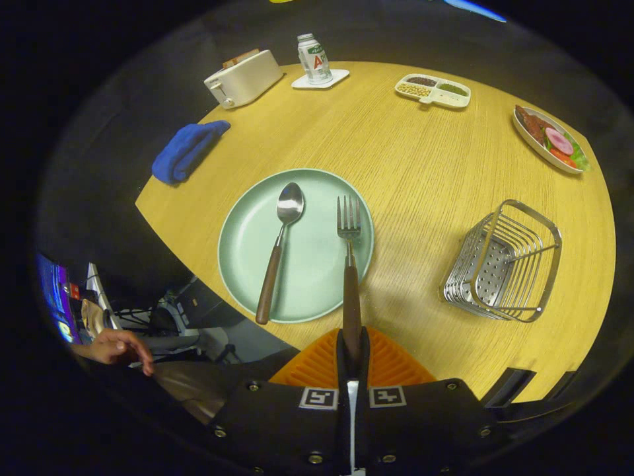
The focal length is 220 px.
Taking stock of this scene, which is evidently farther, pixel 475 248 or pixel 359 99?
pixel 359 99

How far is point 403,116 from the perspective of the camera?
1.013ft

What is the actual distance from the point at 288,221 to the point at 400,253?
5.77 inches

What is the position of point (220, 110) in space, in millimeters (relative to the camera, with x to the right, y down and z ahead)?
(-333, -475, 536)

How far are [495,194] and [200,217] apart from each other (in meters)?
0.478

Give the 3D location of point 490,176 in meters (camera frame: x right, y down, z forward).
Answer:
(0.241, -0.106, 0.224)

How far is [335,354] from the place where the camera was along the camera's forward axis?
0.334ft

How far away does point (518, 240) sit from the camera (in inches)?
7.09

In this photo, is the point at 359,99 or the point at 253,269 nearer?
the point at 253,269

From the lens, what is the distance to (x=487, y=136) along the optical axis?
0.803ft

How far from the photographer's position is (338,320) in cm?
23.0

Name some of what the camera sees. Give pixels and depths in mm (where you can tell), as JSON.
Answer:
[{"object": "fork", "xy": [349, 264]}, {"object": "table", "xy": [410, 165], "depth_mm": 269}, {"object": "spoon", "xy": [278, 248], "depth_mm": 256}, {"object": "wire cutlery holder", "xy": [505, 261]}, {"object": "plate", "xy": [310, 291], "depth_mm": 247}]

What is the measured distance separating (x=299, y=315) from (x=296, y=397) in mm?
172

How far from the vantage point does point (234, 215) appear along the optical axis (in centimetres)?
29.3

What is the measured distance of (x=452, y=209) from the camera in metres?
0.230

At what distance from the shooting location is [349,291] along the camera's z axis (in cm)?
16.0

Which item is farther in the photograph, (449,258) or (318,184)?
(318,184)

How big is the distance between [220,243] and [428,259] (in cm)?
26.6
